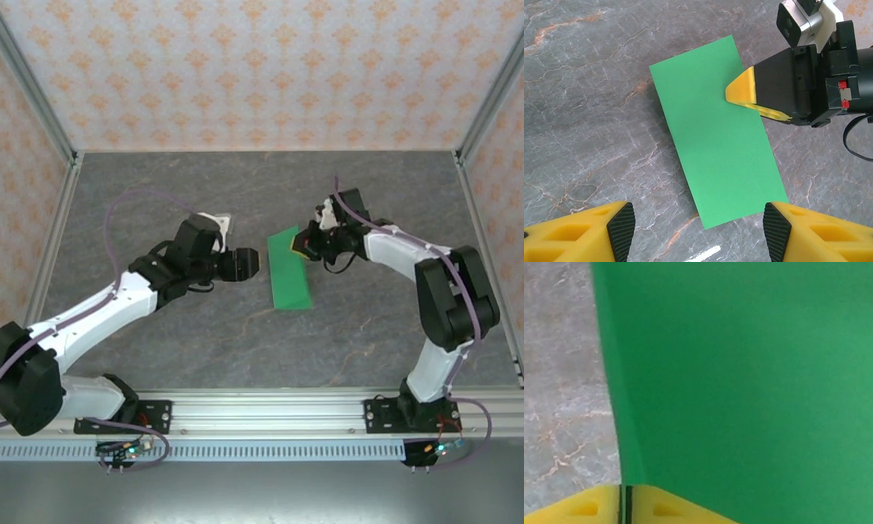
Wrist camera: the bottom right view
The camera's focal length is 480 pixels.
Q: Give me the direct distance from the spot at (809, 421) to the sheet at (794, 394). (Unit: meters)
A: Approximately 0.007 meters.
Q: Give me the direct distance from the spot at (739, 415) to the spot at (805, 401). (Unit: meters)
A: Approximately 0.018 meters.
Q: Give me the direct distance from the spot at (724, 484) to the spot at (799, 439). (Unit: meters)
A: Approximately 0.026 meters.
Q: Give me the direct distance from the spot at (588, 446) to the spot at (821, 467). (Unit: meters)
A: Approximately 0.148 meters.
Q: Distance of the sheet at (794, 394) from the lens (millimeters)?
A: That's 119 millimeters.
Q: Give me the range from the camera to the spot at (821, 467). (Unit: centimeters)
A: It's about 12.2 centimeters away.
